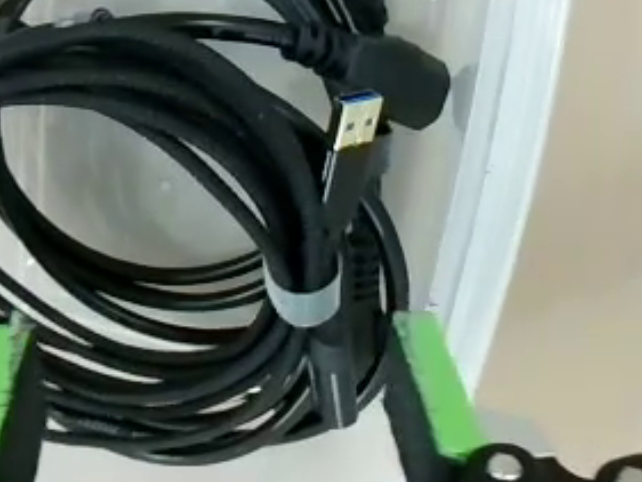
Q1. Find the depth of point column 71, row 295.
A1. 0.283 m

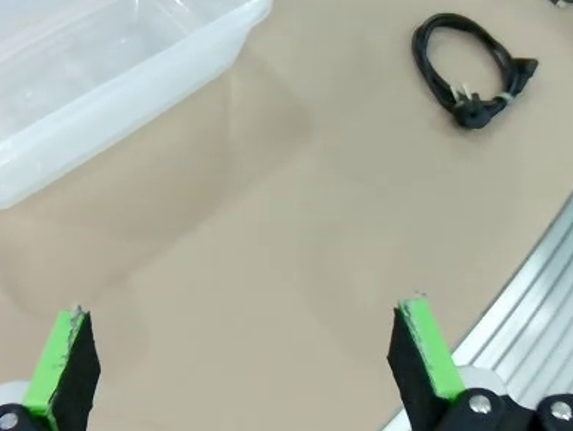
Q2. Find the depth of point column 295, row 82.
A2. 0.554 m

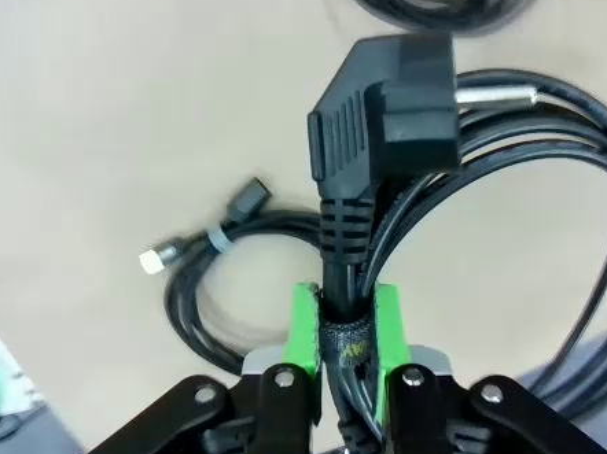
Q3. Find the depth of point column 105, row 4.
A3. 0.289 m

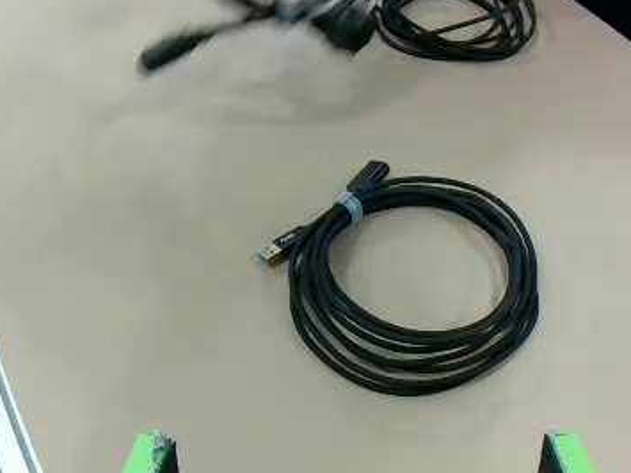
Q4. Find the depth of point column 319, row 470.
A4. 0.327 m

